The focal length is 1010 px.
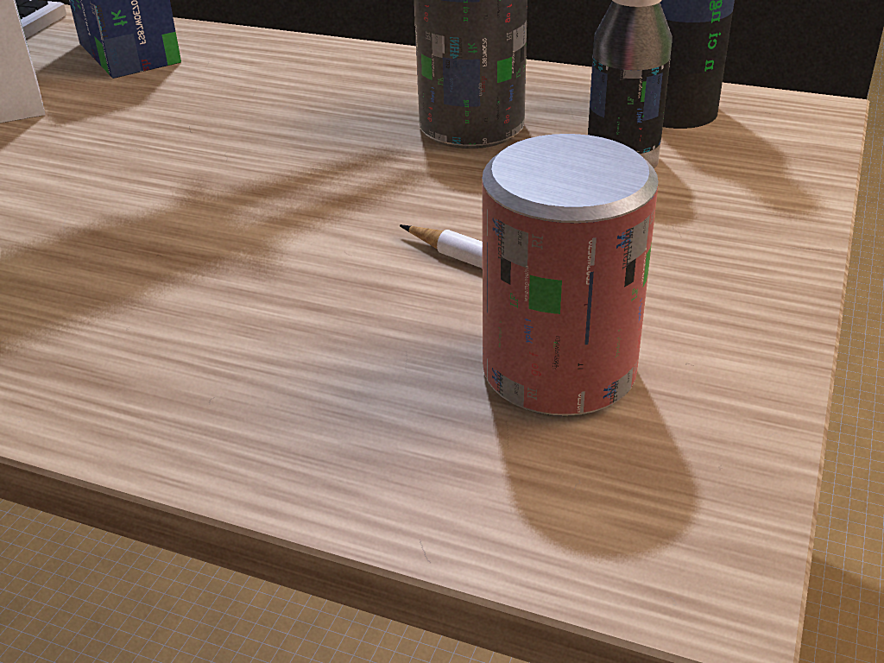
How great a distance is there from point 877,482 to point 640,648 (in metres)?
1.333

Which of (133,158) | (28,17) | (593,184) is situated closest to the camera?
(593,184)

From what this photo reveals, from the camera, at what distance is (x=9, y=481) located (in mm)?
459

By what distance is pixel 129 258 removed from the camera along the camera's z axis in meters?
0.586

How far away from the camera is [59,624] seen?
137.7 cm

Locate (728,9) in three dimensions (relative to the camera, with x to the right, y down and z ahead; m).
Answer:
(0.188, -0.212, 0.663)

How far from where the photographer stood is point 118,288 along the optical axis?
22.06 inches

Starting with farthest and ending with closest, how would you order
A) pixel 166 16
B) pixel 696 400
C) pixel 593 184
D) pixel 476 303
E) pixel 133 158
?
pixel 166 16 > pixel 133 158 > pixel 476 303 > pixel 696 400 > pixel 593 184

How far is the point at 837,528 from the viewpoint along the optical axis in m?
1.477

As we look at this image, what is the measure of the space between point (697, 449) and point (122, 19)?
576 millimetres

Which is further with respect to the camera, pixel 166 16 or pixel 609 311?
pixel 166 16

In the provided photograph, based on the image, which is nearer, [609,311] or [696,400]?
[609,311]

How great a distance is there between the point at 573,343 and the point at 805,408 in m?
0.119

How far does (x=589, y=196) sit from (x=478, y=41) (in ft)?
0.882

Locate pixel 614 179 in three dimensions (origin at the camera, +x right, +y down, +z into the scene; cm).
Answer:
(7.1, -6.3, 41.7)

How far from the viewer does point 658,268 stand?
562mm

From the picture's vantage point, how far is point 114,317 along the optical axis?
1.766 feet

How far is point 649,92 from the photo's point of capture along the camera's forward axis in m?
0.618

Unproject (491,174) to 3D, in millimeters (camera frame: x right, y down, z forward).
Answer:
(21, -66, 424)

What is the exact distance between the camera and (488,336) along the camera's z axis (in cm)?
46.3

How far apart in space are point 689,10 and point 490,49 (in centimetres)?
13.3

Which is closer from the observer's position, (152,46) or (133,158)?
(133,158)

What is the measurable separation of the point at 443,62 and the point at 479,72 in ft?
0.080
